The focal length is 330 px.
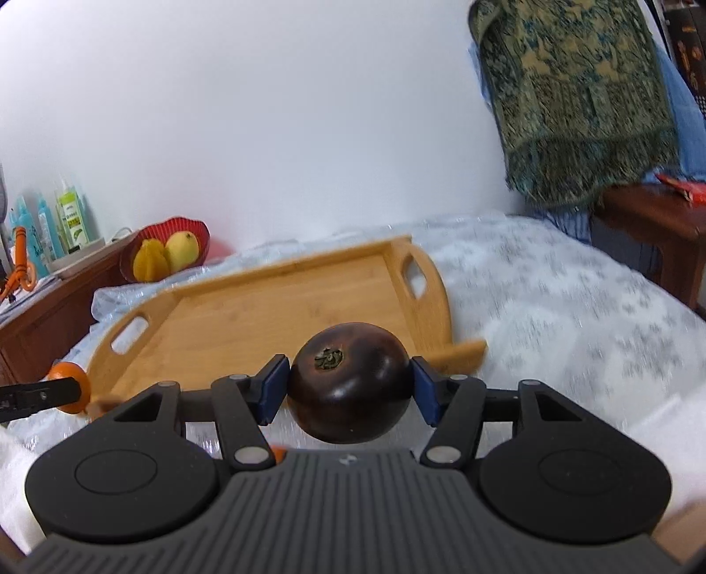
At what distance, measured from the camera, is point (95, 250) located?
557mm

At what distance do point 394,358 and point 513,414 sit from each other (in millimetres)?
53

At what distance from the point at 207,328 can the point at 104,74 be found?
2.790 feet

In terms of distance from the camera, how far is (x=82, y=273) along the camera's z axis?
0.487 meters

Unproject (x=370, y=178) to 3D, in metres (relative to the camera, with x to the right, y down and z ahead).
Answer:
(0.046, -0.230, 0.709)

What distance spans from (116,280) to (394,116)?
708 millimetres

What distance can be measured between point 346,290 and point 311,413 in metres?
0.238

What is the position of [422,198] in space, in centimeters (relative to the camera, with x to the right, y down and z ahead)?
(16.4, -19.0, 72.3)

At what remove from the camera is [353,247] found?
0.425m

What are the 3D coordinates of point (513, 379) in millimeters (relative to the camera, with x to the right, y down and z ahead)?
(110, 65, 194)

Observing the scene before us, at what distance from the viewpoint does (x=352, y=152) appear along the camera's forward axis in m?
0.687

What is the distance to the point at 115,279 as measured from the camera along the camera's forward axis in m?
0.583

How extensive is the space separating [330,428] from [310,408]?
0.43 inches

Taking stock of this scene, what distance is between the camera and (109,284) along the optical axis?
56.4 cm

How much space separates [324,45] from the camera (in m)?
0.589

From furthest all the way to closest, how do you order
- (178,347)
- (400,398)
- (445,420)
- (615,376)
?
(178,347)
(615,376)
(400,398)
(445,420)

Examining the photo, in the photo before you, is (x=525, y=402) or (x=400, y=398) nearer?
(x=525, y=402)

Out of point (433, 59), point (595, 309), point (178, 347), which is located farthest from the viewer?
point (433, 59)

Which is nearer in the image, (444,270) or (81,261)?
(444,270)

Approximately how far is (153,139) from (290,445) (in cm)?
80.7

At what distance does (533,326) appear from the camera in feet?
0.779

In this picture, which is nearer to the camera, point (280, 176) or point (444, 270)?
point (444, 270)

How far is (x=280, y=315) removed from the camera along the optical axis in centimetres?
32.9
